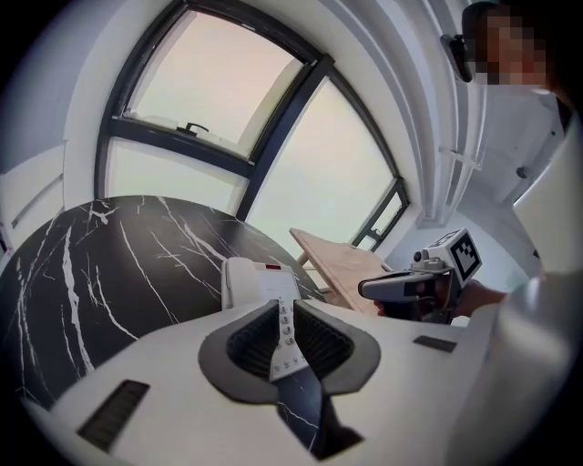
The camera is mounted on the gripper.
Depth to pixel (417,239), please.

The camera is 94.8 in from pixel (417,239).

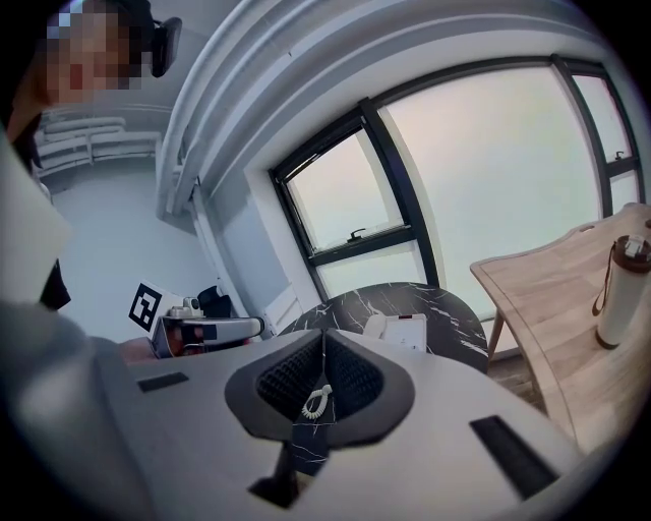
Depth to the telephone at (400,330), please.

The camera is 14.2 in from the telephone at (400,330).

